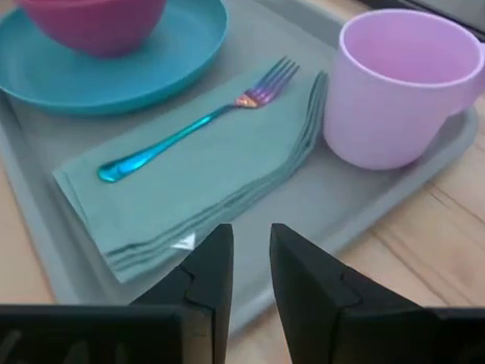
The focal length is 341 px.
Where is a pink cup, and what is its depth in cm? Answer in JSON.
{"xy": [401, 87], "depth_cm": 19.7}
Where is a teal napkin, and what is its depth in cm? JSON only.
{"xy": [196, 186], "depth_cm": 26.9}
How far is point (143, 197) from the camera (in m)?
0.264
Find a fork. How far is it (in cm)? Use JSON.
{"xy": [186, 129], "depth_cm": 29.9}
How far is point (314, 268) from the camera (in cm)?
7.4
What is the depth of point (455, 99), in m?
0.208
